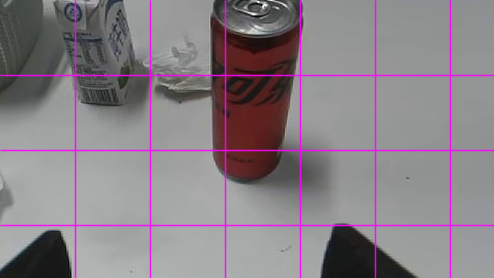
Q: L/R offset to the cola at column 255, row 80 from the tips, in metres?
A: It comes to 0.039 m to the right.
